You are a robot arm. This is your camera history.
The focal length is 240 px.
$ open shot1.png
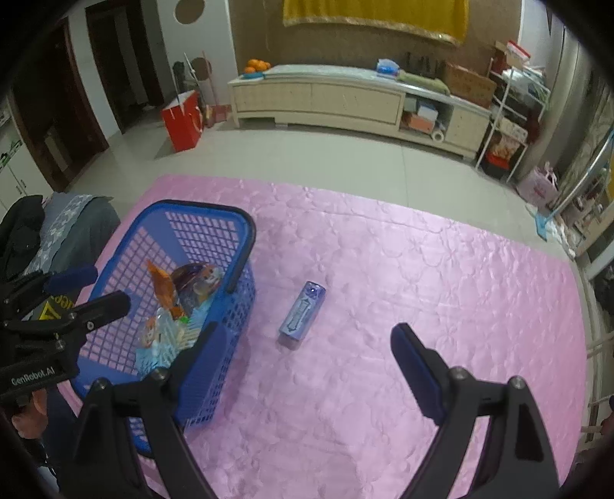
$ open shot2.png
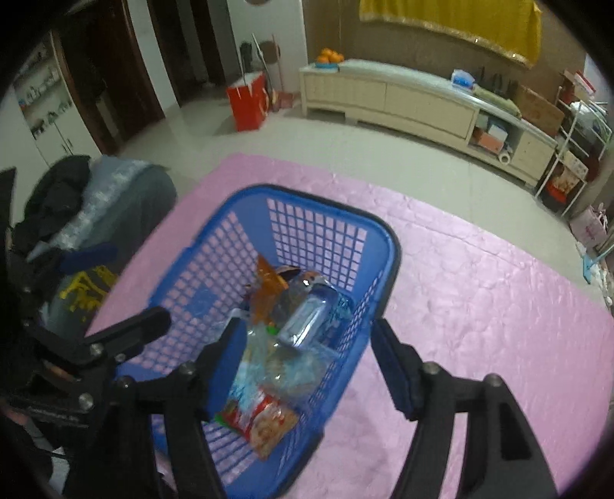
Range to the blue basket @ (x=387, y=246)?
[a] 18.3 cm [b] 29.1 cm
[a]
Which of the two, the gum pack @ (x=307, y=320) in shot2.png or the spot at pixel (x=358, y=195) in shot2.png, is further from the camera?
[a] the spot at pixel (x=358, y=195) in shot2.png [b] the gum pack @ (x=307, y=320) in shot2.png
[a]
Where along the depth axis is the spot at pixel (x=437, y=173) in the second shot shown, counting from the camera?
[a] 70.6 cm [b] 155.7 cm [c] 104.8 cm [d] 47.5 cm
[c]
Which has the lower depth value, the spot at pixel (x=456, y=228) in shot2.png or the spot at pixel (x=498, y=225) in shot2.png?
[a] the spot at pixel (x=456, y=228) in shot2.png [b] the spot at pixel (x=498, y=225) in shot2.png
[a]
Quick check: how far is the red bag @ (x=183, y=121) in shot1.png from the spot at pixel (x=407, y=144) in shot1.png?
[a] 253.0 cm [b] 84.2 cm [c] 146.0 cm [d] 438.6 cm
[c]
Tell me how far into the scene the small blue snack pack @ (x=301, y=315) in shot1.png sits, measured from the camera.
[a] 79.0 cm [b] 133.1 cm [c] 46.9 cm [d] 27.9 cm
[d]
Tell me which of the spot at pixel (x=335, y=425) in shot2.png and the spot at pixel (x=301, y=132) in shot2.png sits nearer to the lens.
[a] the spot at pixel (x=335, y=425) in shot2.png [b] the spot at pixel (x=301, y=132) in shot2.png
[a]
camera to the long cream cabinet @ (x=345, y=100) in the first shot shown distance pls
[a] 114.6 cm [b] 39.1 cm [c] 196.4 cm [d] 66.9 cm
[a]
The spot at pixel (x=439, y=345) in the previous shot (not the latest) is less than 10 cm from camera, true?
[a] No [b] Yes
[a]
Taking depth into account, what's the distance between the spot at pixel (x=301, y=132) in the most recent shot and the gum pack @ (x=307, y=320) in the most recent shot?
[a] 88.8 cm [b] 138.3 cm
[b]
